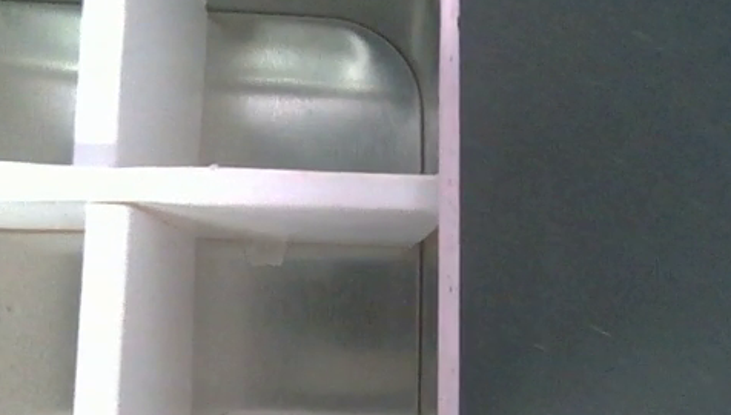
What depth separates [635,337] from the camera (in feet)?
0.456

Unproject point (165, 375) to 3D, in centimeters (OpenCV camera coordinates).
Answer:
(-3.7, 3.1, 12.5)

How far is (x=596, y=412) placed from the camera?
0.447 feet

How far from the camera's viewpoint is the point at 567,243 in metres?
0.142

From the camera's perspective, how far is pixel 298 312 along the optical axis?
0.474ft

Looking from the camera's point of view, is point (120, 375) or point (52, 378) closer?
point (120, 375)

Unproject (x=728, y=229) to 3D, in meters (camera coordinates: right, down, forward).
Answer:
(0.082, 0.005, 0.143)

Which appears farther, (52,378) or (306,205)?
(52,378)

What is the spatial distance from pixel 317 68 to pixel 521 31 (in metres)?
0.046

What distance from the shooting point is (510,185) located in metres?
0.143

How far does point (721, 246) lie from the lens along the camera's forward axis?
14.3cm

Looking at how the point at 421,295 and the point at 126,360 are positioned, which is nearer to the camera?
the point at 126,360

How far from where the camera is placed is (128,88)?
11.3 cm

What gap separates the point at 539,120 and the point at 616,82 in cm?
2.0

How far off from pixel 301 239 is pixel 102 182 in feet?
0.139

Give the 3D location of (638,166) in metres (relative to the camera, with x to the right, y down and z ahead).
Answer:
(0.061, -0.009, 0.145)

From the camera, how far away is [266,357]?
5.67 inches

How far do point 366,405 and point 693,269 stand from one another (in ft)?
0.257

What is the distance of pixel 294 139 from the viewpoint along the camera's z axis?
14.7 cm

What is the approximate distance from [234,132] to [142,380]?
57mm
